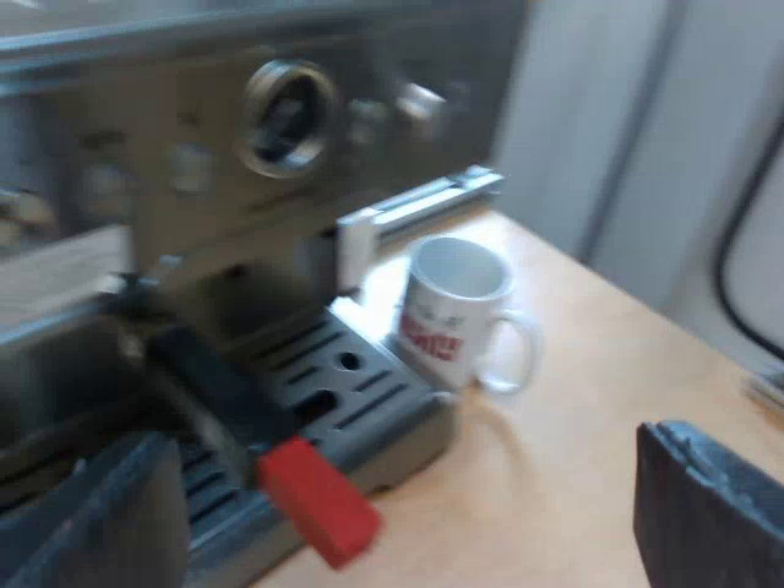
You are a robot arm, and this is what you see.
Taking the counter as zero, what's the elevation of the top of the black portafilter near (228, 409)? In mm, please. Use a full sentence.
The top of the black portafilter near (228, 409) is 235 mm above the counter.
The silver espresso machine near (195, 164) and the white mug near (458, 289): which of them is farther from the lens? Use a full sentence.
Of the silver espresso machine near (195, 164) and the white mug near (458, 289), the one farther from the camera is the white mug.
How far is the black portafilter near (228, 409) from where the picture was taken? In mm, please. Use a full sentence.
Looking through the camera, the black portafilter near (228, 409) is about 274 mm away.
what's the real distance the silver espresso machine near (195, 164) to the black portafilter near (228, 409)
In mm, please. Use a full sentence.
The actual distance between the silver espresso machine near (195, 164) and the black portafilter near (228, 409) is close to 89 mm.
